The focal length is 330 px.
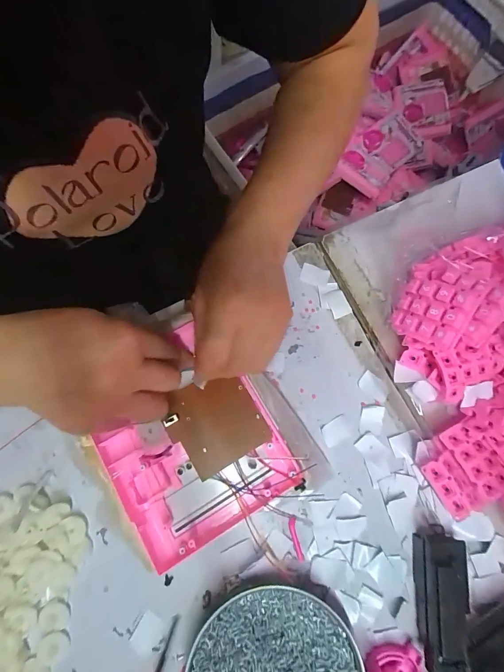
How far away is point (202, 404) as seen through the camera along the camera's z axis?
0.909 feet

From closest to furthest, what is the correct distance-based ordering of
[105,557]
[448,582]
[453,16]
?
[448,582] → [105,557] → [453,16]

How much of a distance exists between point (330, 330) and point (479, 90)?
3.470ft

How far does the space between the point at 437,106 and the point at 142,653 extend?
121.0cm

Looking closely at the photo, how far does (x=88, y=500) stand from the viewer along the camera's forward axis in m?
0.288

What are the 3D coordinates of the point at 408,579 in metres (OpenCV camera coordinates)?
(0.137, 0.213, 0.284)

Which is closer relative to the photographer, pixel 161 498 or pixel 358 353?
pixel 161 498

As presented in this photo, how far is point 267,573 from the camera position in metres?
0.277

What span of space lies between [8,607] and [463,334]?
41.9 centimetres

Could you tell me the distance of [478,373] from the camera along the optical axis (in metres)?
0.271

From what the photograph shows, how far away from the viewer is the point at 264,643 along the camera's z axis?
0.261 metres

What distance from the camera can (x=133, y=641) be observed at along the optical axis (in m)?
0.272

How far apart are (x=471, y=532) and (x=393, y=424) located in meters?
0.109

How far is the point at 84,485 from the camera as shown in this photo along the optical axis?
0.294m

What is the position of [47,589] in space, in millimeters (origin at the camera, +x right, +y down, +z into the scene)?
(-170, 212, 271)

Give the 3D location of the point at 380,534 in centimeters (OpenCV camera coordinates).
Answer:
(11.5, 17.7, 29.1)

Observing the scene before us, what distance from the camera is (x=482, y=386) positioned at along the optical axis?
0.276m

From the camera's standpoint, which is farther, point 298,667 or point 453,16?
point 453,16

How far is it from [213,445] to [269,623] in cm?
15.1

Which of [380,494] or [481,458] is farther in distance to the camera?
[380,494]

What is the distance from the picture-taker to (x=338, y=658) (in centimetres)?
25.8

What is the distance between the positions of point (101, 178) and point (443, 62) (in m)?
1.188

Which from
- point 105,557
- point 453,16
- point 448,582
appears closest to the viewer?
point 448,582
